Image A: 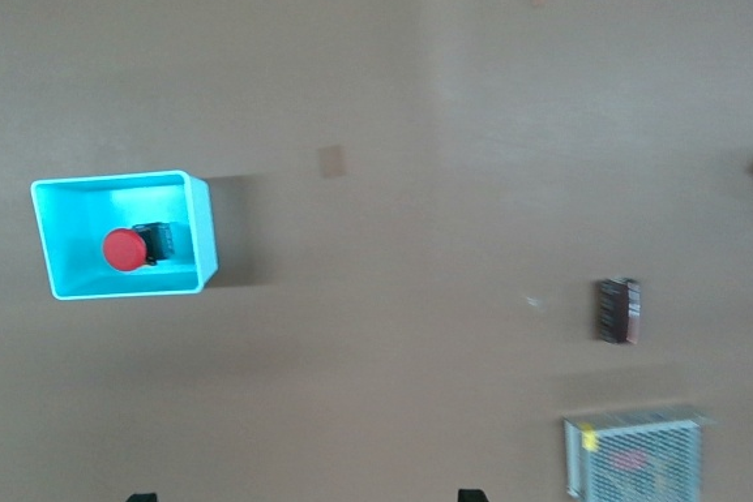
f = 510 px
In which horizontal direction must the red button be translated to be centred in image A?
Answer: right
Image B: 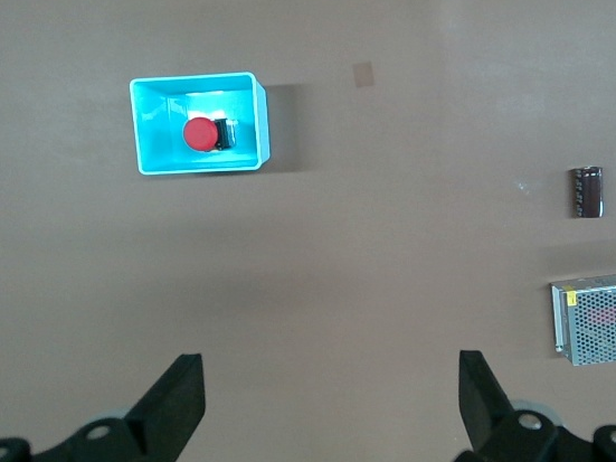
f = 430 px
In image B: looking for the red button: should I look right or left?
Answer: left
